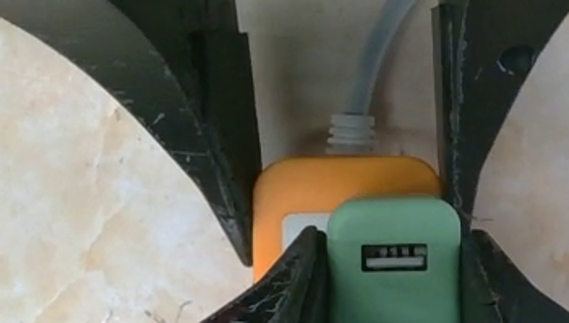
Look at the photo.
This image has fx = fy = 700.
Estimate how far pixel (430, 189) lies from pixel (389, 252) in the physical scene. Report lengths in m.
Close to 0.047m.
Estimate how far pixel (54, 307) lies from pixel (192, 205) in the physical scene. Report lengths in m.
Close to 0.050m.
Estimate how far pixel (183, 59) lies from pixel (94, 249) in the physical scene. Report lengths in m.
Close to 0.097m.
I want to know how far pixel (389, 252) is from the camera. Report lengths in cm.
It's about 13.1cm away.
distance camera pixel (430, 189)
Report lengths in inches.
The depth is 6.8in.
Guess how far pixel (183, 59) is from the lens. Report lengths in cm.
It's 14.4cm away.
